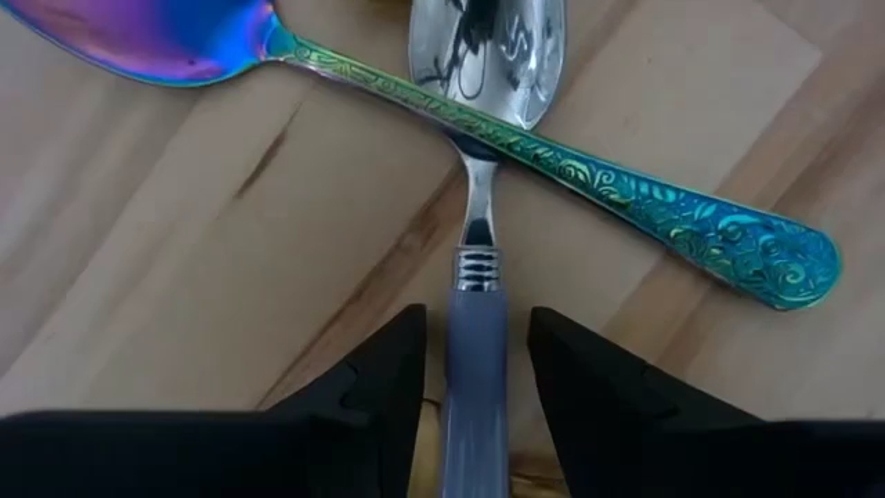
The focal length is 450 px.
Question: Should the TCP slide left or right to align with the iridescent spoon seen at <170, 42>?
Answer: left

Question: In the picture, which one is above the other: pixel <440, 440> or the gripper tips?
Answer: the gripper tips

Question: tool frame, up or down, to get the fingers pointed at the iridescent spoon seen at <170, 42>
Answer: up

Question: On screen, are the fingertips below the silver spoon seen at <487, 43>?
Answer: yes

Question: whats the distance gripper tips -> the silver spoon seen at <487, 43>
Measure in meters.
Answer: approximately 0.065m

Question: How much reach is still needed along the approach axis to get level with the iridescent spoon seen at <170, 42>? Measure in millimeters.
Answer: approximately 9mm

